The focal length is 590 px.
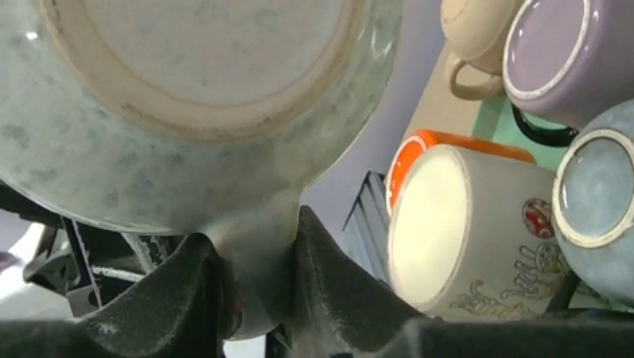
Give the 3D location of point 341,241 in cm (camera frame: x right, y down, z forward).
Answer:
(3.1, 8.6, 82.4)

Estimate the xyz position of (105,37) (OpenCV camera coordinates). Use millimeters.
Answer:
(-35, -23, 92)

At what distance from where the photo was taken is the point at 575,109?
0.31 m

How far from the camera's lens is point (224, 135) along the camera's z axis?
0.327ft

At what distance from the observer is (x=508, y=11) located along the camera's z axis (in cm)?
39.4

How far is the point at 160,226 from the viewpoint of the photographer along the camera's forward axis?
0.376 feet

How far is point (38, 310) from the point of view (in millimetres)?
368

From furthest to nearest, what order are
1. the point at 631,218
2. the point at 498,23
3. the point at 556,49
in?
1. the point at 498,23
2. the point at 556,49
3. the point at 631,218

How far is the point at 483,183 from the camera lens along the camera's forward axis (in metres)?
0.33

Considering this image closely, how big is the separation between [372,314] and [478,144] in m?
0.39

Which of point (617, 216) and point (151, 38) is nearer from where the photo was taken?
point (151, 38)

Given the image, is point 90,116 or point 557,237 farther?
point 557,237

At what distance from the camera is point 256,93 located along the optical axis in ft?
0.33

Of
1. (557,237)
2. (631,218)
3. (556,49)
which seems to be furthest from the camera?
(556,49)

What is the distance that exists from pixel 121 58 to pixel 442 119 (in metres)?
0.55

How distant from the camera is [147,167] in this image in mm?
104

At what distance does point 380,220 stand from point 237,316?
1.946 feet

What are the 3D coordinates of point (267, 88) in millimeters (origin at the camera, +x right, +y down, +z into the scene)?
(-9, -16, 99)

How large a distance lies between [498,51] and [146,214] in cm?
35.5

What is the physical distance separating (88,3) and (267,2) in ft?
0.10

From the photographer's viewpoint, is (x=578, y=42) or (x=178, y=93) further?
(x=578, y=42)

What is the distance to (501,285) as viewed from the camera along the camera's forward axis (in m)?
0.33
